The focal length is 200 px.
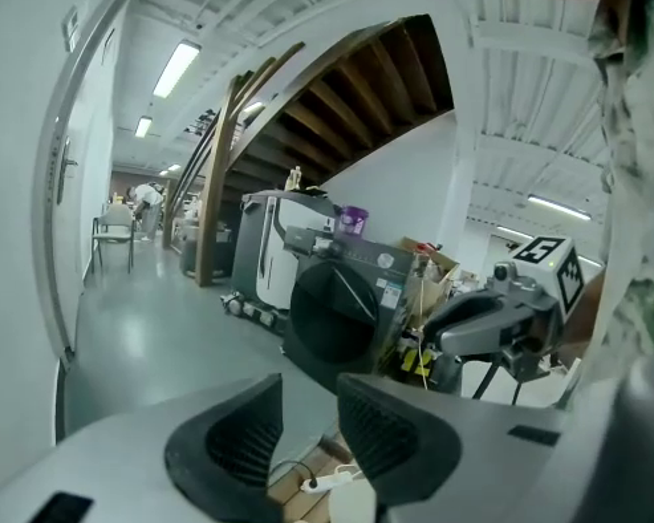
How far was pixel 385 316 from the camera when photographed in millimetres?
860

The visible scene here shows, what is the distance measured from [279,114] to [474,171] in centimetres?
281.8

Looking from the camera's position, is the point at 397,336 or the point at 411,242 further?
the point at 411,242

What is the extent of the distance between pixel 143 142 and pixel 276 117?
448.1 centimetres

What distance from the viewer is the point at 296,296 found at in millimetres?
1139

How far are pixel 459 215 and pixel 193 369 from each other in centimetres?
327.2

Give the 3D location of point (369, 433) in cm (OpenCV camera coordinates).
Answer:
(2.1, 7.8, 7.2)

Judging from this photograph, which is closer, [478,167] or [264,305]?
[264,305]

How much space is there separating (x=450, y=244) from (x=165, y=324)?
318.2cm

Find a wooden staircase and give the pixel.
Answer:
[352,77]

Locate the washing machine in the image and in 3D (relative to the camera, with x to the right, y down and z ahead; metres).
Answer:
(344, 304), at (0.084, 0.207, 0.945)

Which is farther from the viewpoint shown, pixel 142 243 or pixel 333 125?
pixel 142 243

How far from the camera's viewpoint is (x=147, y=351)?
0.903m

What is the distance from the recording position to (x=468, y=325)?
0.173m

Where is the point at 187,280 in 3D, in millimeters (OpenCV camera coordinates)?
(-1684, 218, 2087)

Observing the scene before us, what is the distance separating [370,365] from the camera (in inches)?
35.88

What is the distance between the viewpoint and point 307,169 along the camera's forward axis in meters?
2.570

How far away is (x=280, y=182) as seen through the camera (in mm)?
2546

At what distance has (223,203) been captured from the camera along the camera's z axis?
2.250m
